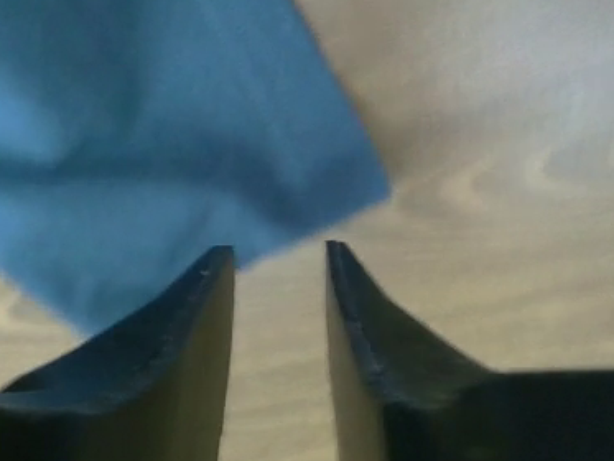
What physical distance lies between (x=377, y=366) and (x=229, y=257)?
2.50 inches

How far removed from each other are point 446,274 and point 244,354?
0.074 m

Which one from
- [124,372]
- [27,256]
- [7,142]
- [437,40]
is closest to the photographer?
[124,372]

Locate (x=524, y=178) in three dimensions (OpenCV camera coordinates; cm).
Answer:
(6.1, -1.5, 18.4)

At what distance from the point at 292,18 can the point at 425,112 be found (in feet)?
0.146

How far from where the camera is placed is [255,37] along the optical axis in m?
0.174

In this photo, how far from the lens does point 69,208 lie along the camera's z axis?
0.201m

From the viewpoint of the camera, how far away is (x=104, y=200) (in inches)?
7.82

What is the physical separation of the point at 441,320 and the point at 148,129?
0.108 meters

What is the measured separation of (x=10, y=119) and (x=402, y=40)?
11.3 centimetres

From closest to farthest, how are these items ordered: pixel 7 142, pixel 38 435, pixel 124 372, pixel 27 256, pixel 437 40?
pixel 38 435
pixel 124 372
pixel 437 40
pixel 7 142
pixel 27 256

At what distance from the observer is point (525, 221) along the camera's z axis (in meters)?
0.190

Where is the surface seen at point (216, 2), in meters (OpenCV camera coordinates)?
(-0.024, -0.061, 0.170)

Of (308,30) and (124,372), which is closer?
(124,372)

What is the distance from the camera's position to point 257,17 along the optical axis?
171mm

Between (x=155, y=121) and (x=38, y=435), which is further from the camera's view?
(x=155, y=121)

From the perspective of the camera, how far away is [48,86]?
0.583 feet

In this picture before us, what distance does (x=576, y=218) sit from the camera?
0.188m

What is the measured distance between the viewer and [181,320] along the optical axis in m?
0.099

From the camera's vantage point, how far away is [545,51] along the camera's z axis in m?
0.166

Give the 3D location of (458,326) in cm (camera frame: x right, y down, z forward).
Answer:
(4.8, 3.0, 21.0)

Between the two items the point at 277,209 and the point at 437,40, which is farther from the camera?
the point at 277,209

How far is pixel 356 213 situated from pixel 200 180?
48 mm
